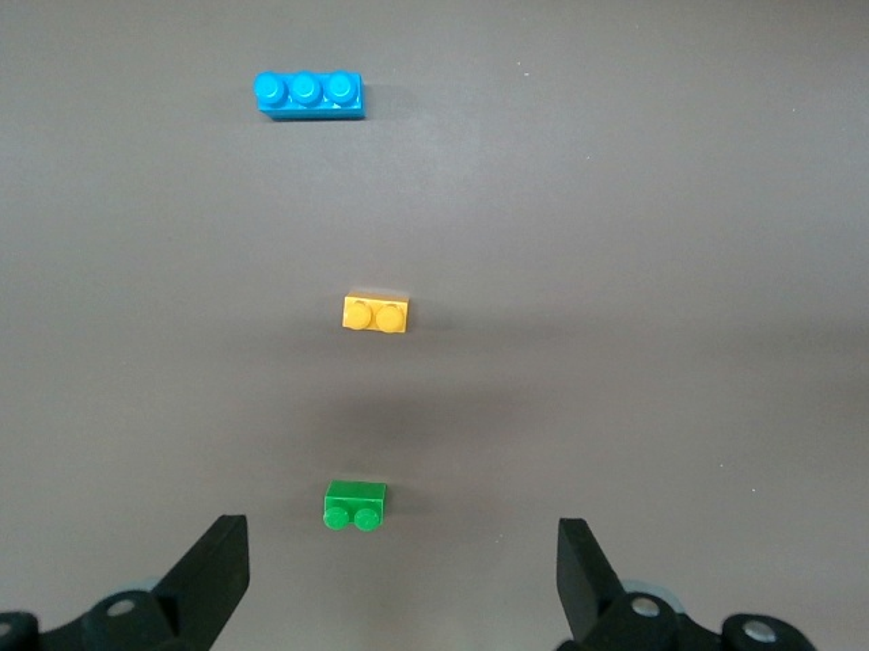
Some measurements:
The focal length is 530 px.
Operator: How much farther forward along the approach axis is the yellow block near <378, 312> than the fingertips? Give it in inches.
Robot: 14.1 inches
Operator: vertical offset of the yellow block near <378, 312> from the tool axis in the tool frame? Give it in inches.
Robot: 1.9 inches up
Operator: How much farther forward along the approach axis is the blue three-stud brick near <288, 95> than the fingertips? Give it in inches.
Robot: 13.1 inches
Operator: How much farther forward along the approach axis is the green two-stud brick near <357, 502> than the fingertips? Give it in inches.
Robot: 15.2 inches
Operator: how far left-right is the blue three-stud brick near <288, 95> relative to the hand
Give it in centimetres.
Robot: 12.6 centimetres left
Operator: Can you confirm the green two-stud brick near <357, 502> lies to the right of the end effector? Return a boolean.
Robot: False
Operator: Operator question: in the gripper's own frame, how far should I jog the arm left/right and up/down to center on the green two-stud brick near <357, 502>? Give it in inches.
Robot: 3.0 inches left and 6.1 inches down
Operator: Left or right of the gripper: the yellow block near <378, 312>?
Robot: Left
